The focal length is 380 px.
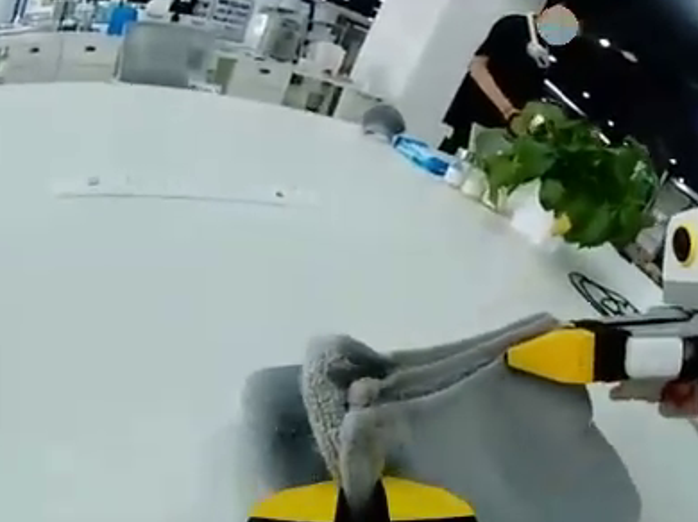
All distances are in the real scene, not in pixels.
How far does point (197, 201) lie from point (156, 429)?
24.0cm

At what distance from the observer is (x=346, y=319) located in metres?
0.265

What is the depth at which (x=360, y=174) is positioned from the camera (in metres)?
0.600

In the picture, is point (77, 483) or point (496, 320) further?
point (496, 320)

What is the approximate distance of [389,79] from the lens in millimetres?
3117

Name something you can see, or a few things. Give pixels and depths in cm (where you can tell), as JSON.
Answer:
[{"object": "gray towel", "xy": [480, 428]}, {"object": "white counter", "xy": [33, 356]}, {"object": "green plant", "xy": [578, 168], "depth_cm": 56.5}]

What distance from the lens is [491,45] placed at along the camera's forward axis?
55.58 inches

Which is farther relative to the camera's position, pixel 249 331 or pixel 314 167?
pixel 314 167

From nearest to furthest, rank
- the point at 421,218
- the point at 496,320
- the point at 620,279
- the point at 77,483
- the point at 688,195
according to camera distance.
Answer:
the point at 77,483
the point at 496,320
the point at 421,218
the point at 620,279
the point at 688,195

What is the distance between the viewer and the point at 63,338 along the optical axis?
158mm

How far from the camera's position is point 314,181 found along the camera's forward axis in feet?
1.612

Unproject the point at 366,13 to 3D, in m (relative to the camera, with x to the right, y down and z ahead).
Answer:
(0.188, -4.033, 5.176)

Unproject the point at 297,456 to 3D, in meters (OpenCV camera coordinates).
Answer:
(-0.022, 0.079, 0.139)

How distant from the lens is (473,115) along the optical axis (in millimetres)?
1495

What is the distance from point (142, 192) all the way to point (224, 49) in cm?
269.8

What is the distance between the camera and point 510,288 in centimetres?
43.8

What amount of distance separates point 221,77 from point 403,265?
8.117ft
